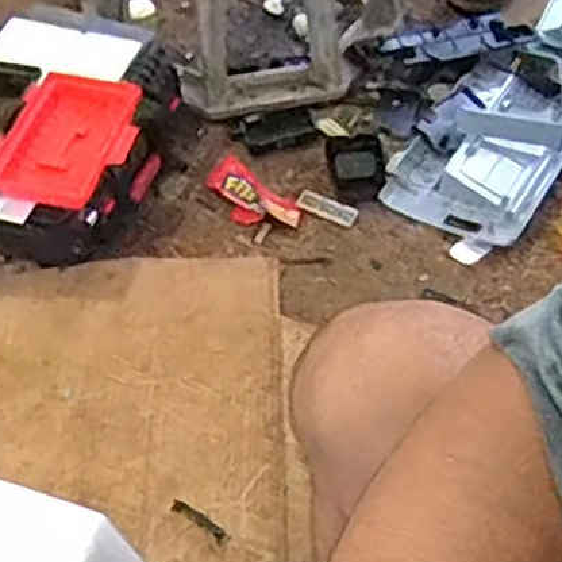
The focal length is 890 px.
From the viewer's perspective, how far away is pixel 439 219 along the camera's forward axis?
122.5cm

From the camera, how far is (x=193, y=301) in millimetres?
1116

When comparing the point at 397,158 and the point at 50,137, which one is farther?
the point at 397,158

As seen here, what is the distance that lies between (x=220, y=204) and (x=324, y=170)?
15.6 cm

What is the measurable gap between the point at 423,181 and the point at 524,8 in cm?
41.3

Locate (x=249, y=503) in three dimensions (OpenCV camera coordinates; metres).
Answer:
(-0.034, 0.234, 0.920)

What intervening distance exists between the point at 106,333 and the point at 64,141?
23.9 cm

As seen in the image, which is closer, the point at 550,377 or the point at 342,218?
the point at 550,377

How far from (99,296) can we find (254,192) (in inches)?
10.75

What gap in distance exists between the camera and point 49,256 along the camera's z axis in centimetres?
116.3

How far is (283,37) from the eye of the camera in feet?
4.870

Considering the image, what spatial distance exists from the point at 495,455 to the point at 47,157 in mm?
903

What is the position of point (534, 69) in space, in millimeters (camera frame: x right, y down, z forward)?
(377, -312, 1338)

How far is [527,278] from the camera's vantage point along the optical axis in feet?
3.734

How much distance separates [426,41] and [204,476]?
0.794 m

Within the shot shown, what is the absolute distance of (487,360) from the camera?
0.345 metres

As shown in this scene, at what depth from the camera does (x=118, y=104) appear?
1142 mm

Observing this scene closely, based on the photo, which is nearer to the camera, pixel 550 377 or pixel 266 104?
pixel 550 377

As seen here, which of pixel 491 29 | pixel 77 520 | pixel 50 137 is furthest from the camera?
pixel 491 29

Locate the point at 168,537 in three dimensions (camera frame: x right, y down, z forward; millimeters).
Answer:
(-116, 263, 899)

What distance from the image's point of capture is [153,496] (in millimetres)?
936

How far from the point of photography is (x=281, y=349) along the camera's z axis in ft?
3.474

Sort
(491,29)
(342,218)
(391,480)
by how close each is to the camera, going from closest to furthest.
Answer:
(391,480), (342,218), (491,29)
